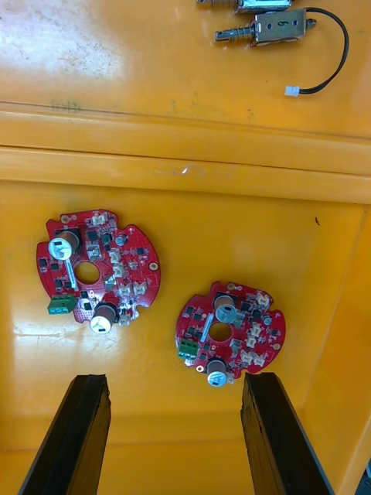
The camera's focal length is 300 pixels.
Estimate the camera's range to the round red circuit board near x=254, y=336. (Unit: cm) ~25.0 centimeters
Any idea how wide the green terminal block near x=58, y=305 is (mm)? ~19 millimeters
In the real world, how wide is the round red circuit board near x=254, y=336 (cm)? ~9.1 centimeters
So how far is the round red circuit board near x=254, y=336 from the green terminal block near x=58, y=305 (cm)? ~15.7 centimeters
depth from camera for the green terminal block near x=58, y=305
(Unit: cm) ~22.1 centimeters
